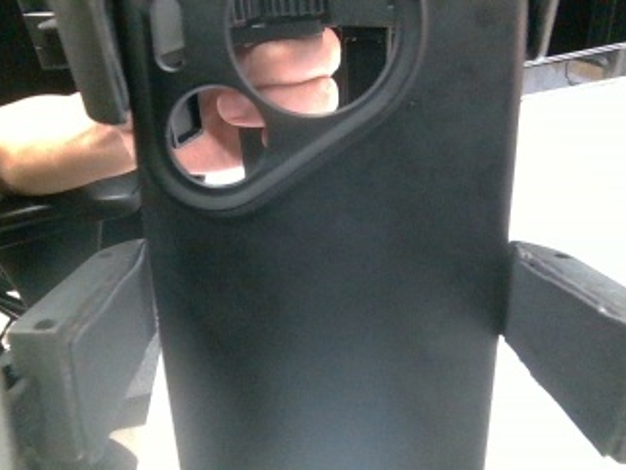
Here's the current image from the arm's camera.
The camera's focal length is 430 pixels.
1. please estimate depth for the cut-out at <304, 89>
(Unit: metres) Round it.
0.17 m
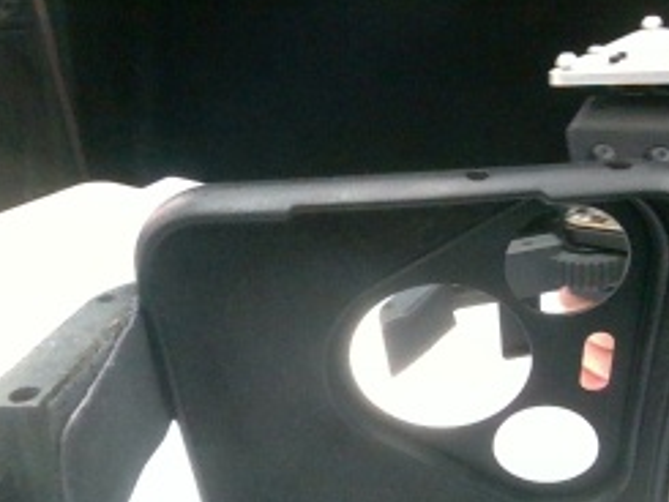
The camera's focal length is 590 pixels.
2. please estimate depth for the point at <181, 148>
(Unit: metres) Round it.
1.55 m
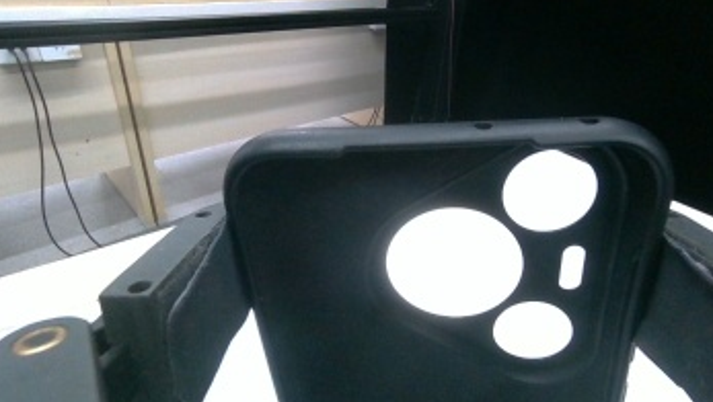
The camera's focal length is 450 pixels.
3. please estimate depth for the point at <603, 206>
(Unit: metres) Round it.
0.08 m
